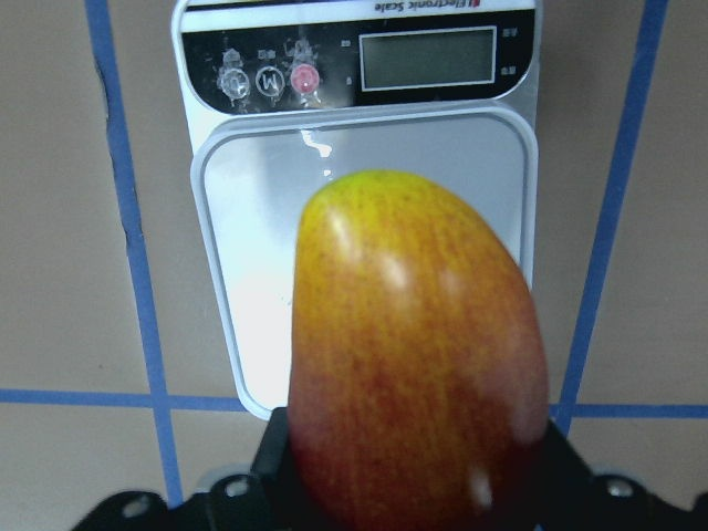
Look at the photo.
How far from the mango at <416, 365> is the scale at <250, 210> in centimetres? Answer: 13.2 cm
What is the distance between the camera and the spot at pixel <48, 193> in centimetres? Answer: 24.8 cm
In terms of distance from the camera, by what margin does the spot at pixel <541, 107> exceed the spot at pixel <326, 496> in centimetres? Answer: 11.4 cm
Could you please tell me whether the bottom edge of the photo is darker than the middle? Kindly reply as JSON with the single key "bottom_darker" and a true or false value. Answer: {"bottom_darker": true}
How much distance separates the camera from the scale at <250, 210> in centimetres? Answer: 21.6 cm
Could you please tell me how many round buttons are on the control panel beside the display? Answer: There are three round buttons on the panel.
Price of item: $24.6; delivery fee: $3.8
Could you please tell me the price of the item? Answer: The price of the item is $24.6.
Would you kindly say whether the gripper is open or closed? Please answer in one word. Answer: Open
